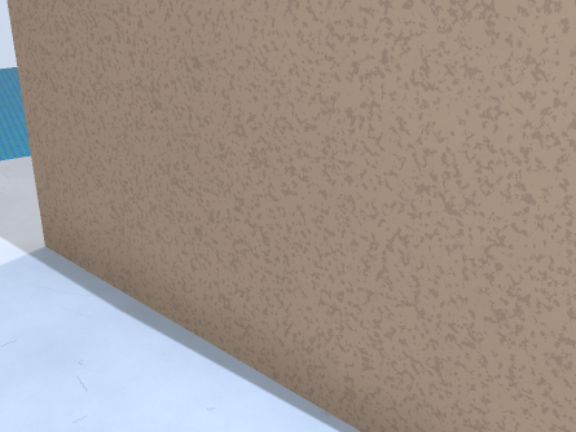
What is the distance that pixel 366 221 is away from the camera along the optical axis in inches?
11.77

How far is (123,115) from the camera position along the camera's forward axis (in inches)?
15.66

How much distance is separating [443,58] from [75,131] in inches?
9.81

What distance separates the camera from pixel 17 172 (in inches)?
24.99

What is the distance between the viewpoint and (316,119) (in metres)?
0.301

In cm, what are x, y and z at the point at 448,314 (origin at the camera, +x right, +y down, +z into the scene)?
(5.7, 3.5, 28.5)

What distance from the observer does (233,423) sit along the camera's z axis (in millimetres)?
348

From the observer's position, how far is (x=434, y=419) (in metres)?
0.307

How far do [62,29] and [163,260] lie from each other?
0.432ft

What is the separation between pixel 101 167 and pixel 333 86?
18.3 centimetres

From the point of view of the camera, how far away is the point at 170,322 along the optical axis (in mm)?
424

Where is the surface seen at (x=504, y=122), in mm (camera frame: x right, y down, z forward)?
(66, -29, 243)

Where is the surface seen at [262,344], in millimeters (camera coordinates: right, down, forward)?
(-12, 59, 373)

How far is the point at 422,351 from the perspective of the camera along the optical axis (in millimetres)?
300

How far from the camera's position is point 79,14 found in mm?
398

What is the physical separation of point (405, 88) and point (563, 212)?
0.217ft
